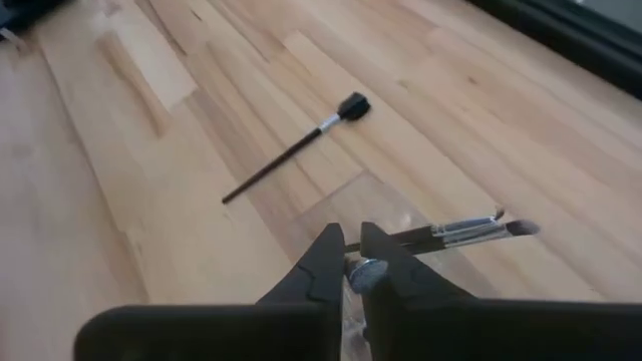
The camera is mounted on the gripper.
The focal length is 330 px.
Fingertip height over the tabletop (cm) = 13.5
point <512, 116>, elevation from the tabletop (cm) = 0.0
